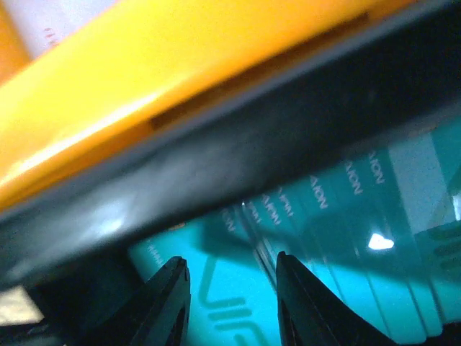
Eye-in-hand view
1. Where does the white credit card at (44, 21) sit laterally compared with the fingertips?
6.7 cm left
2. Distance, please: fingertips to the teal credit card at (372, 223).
4.9 cm
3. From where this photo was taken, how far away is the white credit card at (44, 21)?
9.9 cm
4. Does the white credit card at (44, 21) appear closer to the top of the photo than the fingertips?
yes
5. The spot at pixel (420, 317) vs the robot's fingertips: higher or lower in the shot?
lower
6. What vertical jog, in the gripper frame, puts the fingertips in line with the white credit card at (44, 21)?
7.6 cm up
